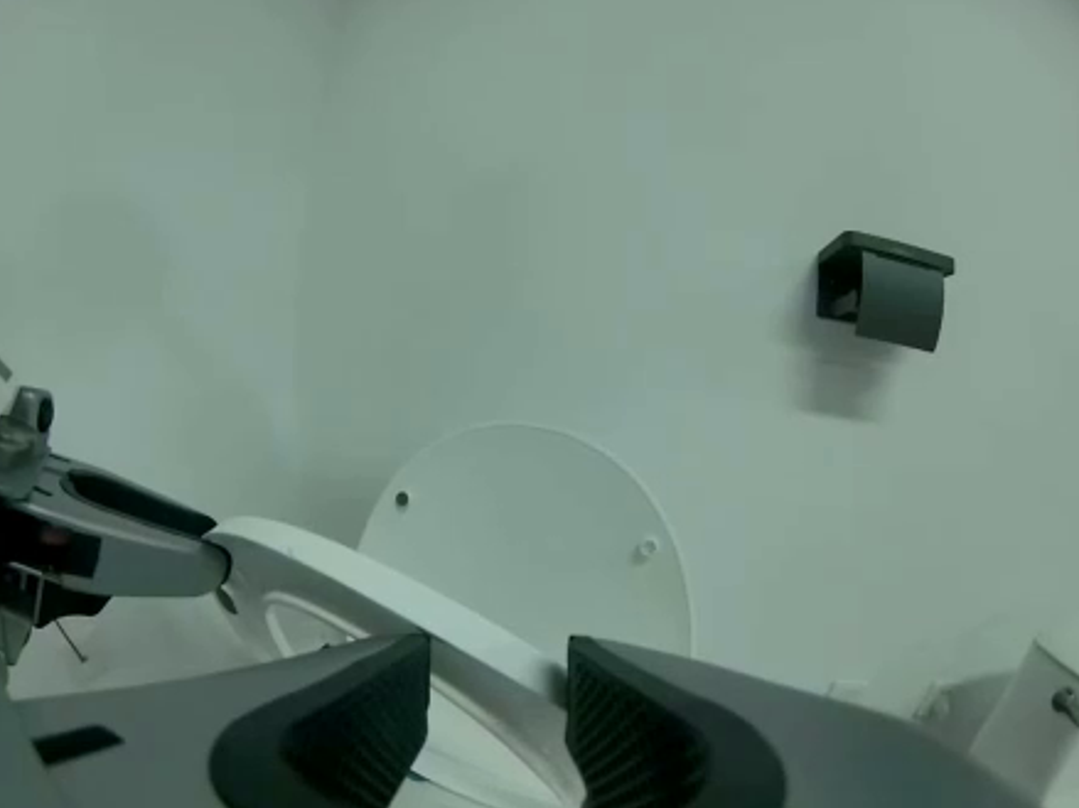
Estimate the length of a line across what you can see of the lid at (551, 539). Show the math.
Physical size ≈ 30.2 cm
Opposite edges: (412, 461), (691, 617)
Size in the image = sqrt((691 - 412)^2 + (617 - 461)^2) = 320 px
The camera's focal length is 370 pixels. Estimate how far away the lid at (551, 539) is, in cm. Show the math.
Depth = focal length * physical size / size in the image = 370 * 30.2 / 320 = 34.9 cm
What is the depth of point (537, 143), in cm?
52.0
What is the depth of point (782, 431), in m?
0.477
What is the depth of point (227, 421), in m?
0.675
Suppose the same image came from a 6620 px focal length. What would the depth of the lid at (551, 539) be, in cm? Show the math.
Depth = focal length * physical size / size in the image = 6620 * 30.2 / 320 = 624.8 cm
